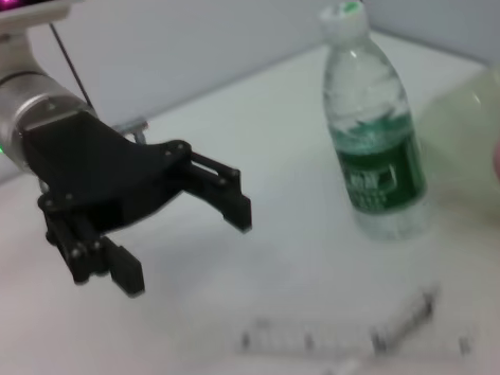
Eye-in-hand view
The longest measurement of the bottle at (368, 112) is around 17.7 cm.
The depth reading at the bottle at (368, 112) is 42.9 cm.
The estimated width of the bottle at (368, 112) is 5.7 cm.
